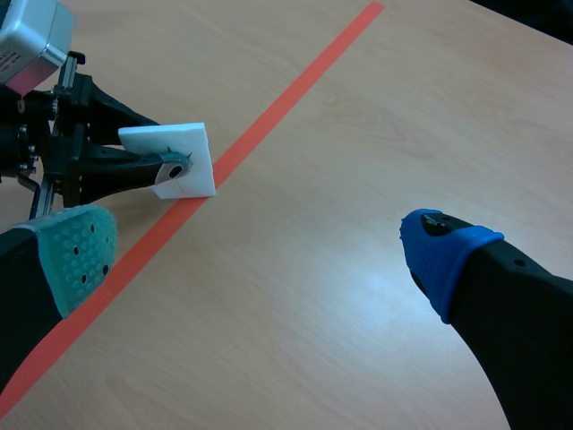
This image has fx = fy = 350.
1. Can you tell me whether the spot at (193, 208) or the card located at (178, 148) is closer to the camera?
The card located at (178, 148), it seems.
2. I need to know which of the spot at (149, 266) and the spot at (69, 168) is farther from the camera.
It would be the spot at (149, 266).
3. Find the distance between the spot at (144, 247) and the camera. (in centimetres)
Depth: 29.9 cm.
